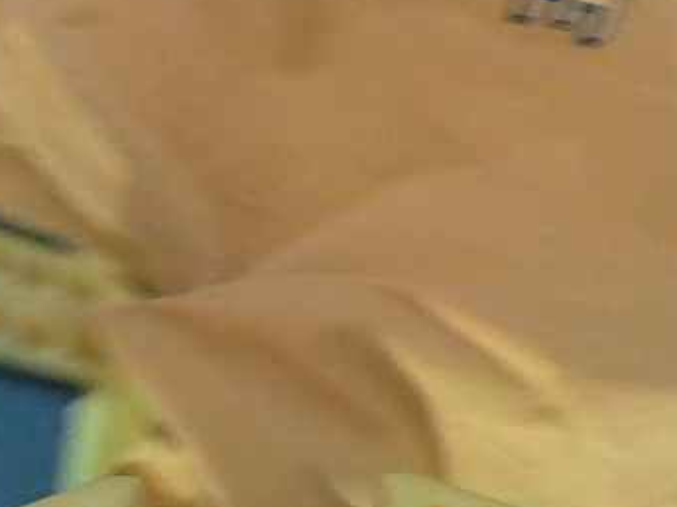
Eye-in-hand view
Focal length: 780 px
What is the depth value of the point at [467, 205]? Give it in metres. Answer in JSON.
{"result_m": 0.225}

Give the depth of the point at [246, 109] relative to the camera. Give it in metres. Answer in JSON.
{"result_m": 0.259}

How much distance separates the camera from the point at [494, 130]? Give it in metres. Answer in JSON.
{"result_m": 0.236}

